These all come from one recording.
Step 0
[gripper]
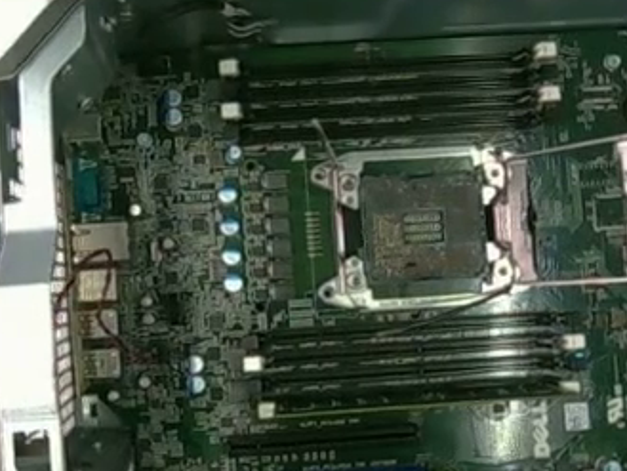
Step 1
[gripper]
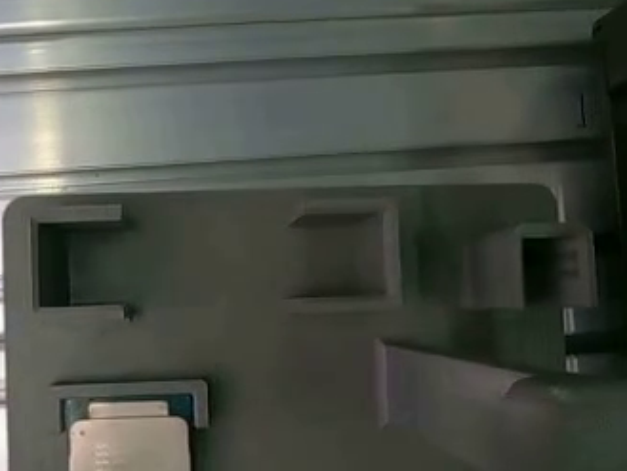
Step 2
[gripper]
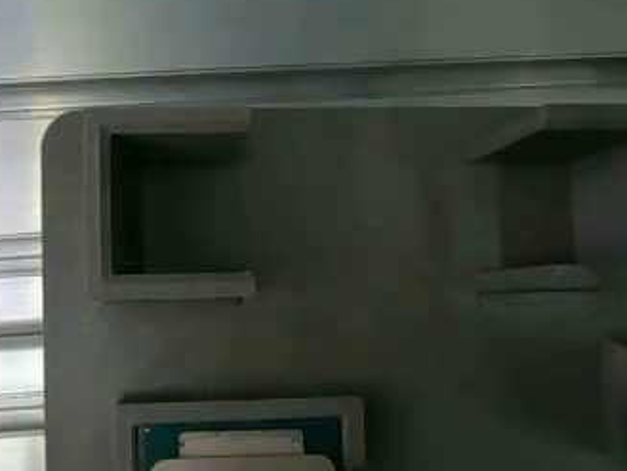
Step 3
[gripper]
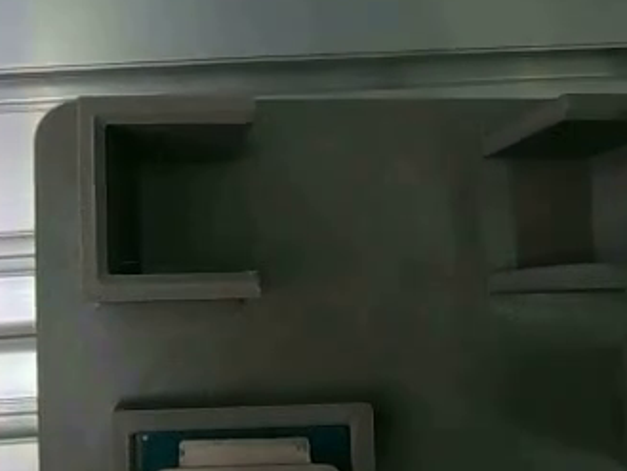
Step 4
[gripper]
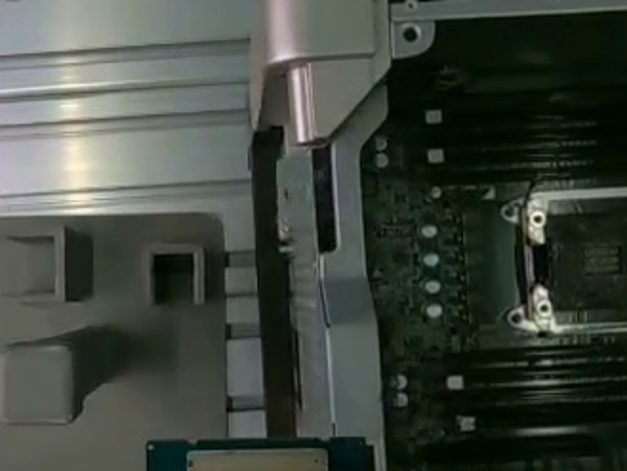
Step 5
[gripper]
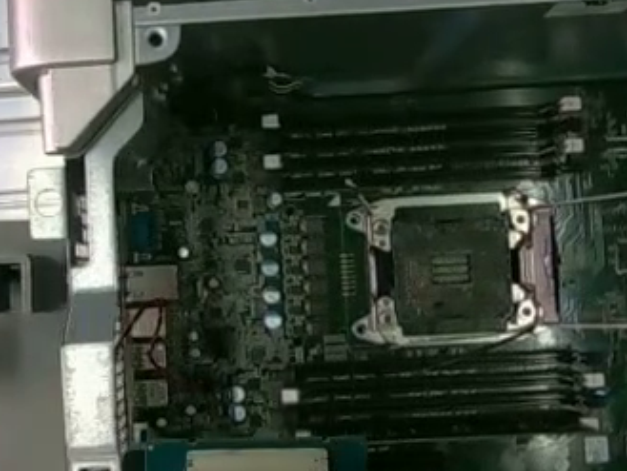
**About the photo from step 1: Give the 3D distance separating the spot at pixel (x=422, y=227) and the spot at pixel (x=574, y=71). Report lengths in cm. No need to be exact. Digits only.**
9

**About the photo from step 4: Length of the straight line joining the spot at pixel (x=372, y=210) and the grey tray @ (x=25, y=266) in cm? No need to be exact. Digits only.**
19

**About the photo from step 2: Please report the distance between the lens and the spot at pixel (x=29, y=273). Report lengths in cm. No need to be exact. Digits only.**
18

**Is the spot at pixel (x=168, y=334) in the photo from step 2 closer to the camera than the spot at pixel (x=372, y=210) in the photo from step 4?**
yep

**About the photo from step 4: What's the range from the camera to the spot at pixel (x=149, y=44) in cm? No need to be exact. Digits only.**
42

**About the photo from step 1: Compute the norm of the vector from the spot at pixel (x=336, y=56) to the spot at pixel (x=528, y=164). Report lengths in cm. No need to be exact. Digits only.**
9

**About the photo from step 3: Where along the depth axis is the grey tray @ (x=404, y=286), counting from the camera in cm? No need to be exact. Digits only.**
18

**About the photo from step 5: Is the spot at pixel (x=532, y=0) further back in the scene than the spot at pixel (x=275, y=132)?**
nope

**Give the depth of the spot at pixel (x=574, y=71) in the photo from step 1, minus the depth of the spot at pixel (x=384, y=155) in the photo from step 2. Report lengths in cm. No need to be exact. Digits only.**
13

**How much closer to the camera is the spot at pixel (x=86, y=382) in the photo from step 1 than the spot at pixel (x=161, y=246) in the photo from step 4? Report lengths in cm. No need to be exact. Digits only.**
10

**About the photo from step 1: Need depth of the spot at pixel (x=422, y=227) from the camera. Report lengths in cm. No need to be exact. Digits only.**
30

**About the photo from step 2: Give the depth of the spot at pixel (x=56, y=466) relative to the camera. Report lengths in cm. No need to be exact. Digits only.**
17

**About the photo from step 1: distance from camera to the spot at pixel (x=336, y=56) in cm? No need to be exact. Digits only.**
31

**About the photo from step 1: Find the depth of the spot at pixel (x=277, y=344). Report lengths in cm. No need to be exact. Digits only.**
29

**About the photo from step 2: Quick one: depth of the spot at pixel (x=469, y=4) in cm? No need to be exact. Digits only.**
21

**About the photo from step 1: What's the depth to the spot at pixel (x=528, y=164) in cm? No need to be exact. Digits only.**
32

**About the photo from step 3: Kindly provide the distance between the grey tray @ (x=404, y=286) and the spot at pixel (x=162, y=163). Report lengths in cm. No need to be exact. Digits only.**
6

